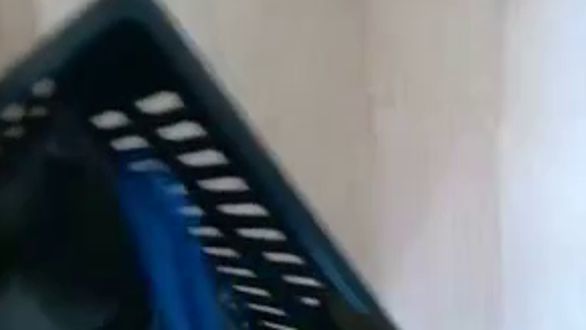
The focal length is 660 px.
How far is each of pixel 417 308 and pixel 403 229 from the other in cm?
2.6

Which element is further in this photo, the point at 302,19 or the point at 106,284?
the point at 302,19

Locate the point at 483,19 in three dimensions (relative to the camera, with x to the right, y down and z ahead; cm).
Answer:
(5.8, -4.4, 22.0)

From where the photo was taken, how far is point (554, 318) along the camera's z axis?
0.24m

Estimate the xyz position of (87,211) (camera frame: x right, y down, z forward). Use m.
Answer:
(-0.047, 0.011, 0.146)

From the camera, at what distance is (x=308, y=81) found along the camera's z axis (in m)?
0.19

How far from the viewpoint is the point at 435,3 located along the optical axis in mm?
210

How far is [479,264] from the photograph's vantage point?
0.23 metres

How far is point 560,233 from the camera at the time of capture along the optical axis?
24.4 centimetres

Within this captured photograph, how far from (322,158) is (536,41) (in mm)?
89

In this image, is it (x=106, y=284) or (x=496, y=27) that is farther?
(x=496, y=27)

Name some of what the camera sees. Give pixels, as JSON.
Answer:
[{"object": "black basket", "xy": [205, 160]}]

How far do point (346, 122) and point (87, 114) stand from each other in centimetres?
8.3

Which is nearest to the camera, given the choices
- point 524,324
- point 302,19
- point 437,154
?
point 302,19

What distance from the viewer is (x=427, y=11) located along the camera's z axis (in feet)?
0.69

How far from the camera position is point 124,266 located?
5.98 inches

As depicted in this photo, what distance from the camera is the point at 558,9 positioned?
0.777 feet

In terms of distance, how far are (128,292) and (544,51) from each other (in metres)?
0.16
